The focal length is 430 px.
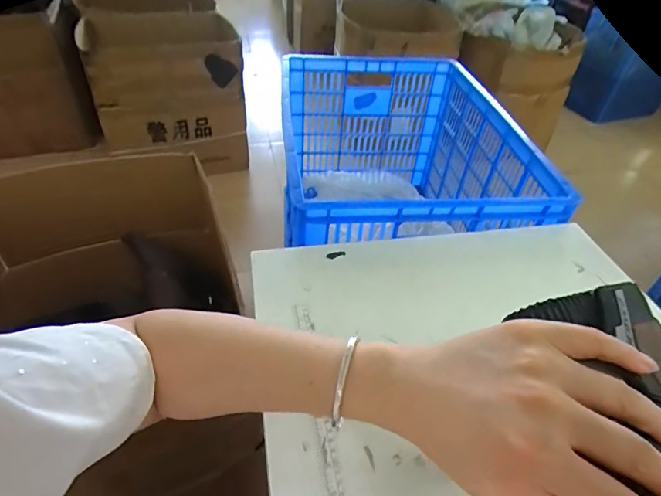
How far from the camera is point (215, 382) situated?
1.046ft

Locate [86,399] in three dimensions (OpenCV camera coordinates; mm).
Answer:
(-145, 90, 258)

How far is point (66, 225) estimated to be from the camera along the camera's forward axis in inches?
41.88

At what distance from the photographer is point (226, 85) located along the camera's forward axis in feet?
5.711

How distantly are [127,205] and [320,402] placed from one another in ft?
3.105

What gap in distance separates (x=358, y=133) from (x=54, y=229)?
2.732ft

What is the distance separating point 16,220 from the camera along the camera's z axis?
1.004 m

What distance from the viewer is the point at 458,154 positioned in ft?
3.721

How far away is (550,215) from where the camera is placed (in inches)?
28.37

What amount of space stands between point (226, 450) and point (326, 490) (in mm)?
388

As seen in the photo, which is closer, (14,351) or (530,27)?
(14,351)

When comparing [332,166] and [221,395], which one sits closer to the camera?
[221,395]

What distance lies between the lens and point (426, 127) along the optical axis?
50.13 inches

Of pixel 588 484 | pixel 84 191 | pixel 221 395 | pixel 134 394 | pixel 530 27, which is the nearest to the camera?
pixel 588 484

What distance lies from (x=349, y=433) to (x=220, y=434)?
0.345 meters

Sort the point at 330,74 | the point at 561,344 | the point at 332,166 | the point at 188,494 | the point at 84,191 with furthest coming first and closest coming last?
the point at 332,166, the point at 330,74, the point at 84,191, the point at 188,494, the point at 561,344

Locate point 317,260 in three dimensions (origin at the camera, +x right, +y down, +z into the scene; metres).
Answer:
(-0.019, 0.019, 0.642)

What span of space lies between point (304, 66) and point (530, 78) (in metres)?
1.329

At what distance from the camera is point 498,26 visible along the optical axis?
2.099 m

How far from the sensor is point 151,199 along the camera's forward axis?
1.106 m

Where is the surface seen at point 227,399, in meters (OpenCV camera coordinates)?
(-0.078, 0.114, 0.328)

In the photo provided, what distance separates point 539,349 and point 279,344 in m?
0.162

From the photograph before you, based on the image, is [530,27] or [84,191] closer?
[84,191]
